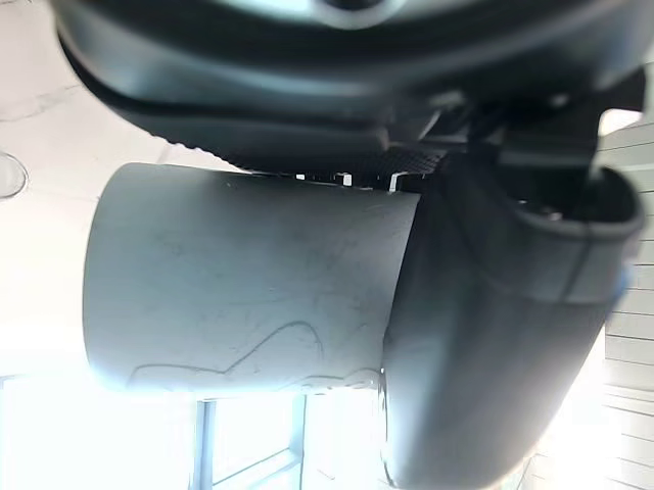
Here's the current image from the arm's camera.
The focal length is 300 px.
the spot at (137, 40) z distance from camera: 3.9 centimeters.
distance from the spot at (400, 304) to the spot at (477, 457): 3.7 centimeters.
distance from camera to the spot at (188, 393): 7.1 centimeters.
estimated depth of the spot at (416, 362): 6.3 centimeters.
camera depth of the spot at (145, 360): 7.0 centimeters.
measured depth of the spot at (400, 304): 6.8 centimeters.
